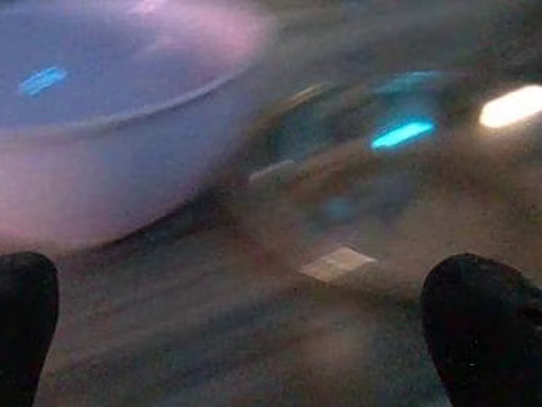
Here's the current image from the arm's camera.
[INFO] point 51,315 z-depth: 94 millimeters
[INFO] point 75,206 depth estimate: 173 millimeters
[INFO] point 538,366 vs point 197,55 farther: Point 197,55
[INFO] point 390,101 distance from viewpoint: 279 millimeters
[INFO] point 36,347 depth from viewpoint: 87 millimeters
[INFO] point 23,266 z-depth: 85 millimeters
